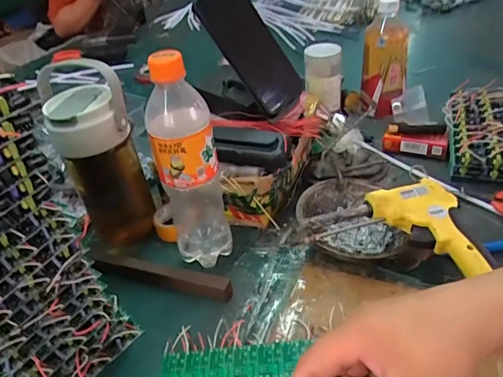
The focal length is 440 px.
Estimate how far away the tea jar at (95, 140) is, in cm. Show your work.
Endpoints: (70, 59), (121, 245)
Real size ≈ 22.3 cm
Apparent size = √((121 - 70)² + (245 - 59)²) = 193 px
Distance = focal length · real size / apparent size = 440 · 22.3 / 193 = 50.8 cm
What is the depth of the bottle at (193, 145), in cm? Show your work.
Endpoints: (160, 50), (213, 266)
Real size ≈ 23.1 cm
Apparent size = √((213 - 160)² + (266 - 50)²) = 222 px
Distance = focal length · real size / apparent size = 440 · 23.1 / 222 = 45.8 cm
